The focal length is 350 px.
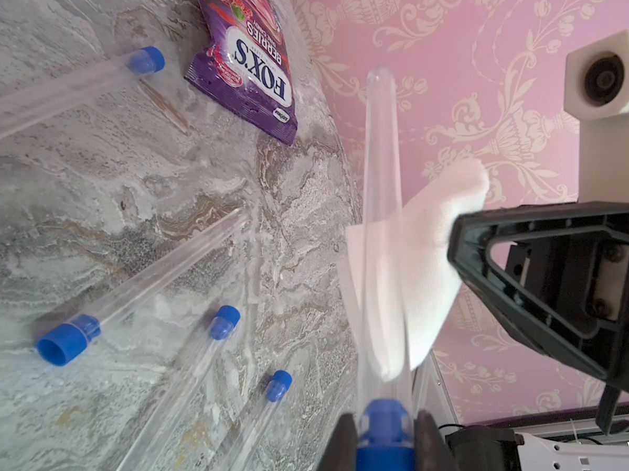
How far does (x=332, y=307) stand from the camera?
41.4 cm

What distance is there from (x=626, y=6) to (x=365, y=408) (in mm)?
640

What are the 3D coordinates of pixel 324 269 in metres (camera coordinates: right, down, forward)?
(0.016, 0.037, 0.423)

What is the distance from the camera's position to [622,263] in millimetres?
117

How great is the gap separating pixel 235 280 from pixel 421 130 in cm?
43.0

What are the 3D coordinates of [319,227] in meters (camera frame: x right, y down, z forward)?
(0.010, -0.009, 0.436)

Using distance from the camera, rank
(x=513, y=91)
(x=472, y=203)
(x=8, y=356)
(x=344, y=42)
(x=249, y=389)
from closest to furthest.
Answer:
(x=472, y=203) < (x=8, y=356) < (x=249, y=389) < (x=513, y=91) < (x=344, y=42)

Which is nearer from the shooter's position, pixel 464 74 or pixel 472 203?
pixel 472 203

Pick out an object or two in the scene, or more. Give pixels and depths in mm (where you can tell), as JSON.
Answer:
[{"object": "held tube", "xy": [382, 164]}, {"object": "wipe", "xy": [431, 246], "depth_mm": 117}]

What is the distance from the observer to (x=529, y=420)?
66.0 cm

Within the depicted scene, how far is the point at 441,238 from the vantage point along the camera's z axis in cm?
11.7

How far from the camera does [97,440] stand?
0.199 metres

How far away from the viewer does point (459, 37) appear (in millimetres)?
519

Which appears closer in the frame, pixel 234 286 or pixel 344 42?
pixel 234 286

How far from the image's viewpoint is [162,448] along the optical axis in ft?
0.723

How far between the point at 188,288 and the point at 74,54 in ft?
0.482

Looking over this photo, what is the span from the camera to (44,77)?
0.223m

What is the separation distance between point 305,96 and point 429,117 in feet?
0.721
